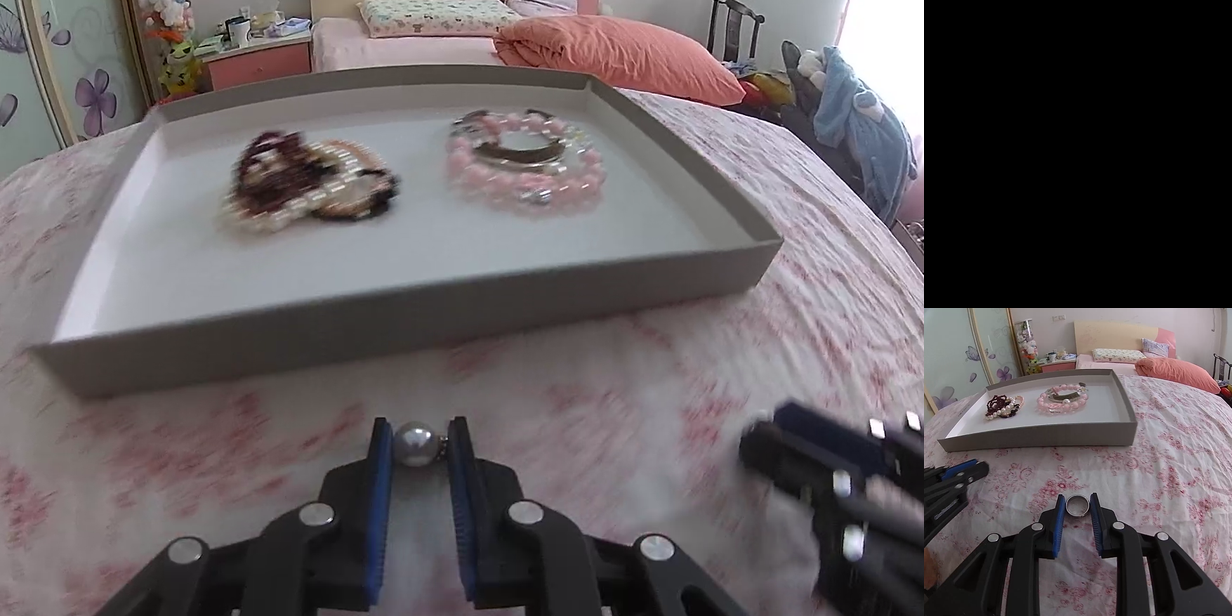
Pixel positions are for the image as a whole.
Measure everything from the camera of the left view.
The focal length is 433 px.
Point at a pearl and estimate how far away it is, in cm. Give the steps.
Position in the image: (415, 445)
Opposite edges: (420, 422), (420, 467)
Apparent size = 467 - 422 = 45 px
Physical size: about 1.3 cm
Distance from the camera = focal length * physical size / apparent size = 433 * 1.3 / 45 = 12.5 cm
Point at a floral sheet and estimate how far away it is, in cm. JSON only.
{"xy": [72, 501], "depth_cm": 10.3}
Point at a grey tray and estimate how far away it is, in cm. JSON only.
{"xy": [352, 326], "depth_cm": 12.8}
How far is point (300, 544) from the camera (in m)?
0.07
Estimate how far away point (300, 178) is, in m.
0.19
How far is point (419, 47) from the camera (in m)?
1.28
